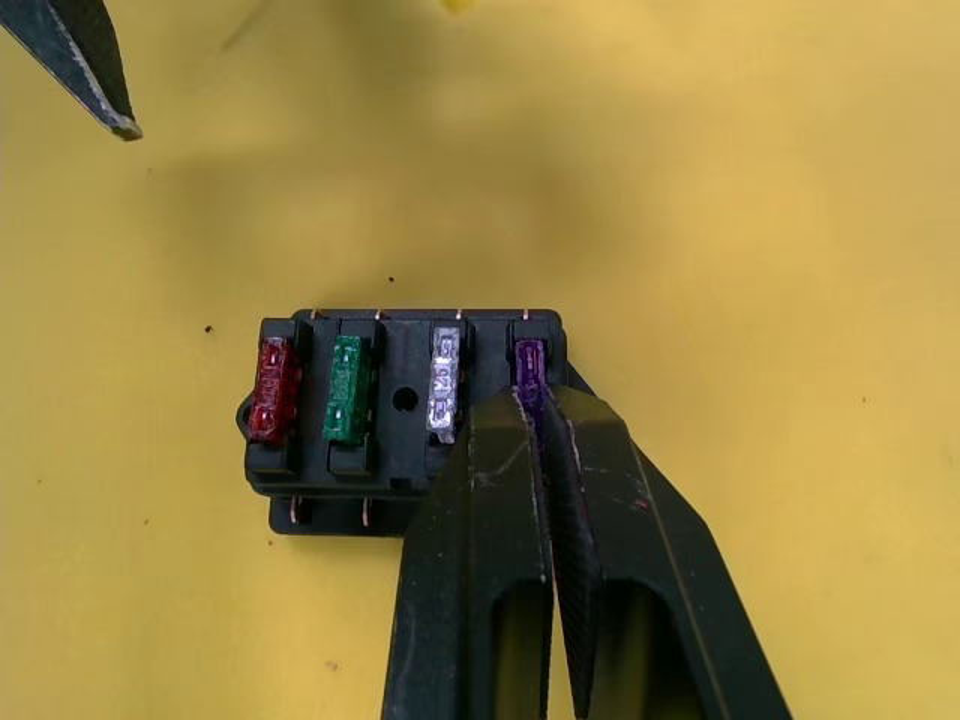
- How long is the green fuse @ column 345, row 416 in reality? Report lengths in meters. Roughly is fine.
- About 0.02 m.
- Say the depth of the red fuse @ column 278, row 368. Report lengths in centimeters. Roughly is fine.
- About 12 cm.
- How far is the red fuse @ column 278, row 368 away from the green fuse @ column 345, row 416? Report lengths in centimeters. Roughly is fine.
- About 2 cm.
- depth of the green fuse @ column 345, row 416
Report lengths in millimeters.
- About 120 mm.
